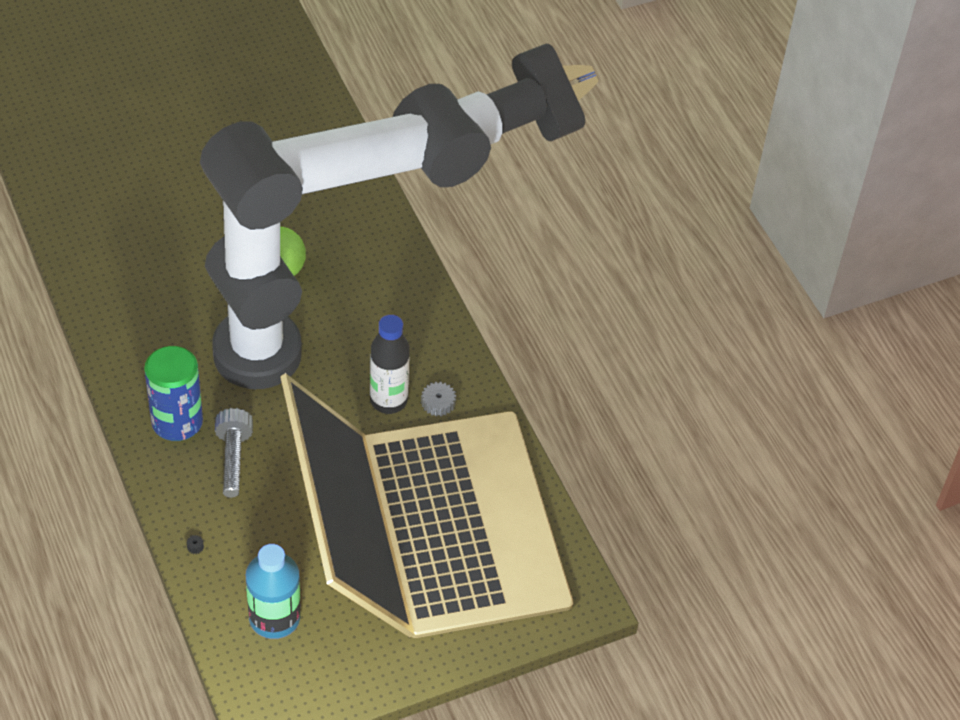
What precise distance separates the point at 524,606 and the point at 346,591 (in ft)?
0.841

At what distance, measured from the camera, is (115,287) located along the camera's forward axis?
280.3 centimetres

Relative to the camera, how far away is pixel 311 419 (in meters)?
2.521

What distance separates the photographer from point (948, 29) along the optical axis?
3.489 m

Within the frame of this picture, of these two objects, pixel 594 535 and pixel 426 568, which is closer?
pixel 426 568

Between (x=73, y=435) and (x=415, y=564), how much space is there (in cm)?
142.1

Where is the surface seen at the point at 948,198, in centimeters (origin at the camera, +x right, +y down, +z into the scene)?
(88.6, -30.5, 390.0)

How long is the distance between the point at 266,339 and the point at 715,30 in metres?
2.151

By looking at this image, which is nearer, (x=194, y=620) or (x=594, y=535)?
(x=194, y=620)

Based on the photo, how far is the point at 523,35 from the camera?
4.501m

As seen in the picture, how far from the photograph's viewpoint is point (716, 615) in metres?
3.627

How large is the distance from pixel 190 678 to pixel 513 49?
1655 millimetres

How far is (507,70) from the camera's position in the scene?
4.432 m

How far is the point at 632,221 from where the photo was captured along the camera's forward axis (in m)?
4.184

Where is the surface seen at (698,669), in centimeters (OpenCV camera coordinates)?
(37.7, 53.4, 355.9)

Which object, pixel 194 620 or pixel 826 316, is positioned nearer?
pixel 194 620

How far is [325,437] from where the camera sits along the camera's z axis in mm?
2533

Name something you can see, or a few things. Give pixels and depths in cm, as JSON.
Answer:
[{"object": "bottle", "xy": [389, 367], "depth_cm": 261.8}]
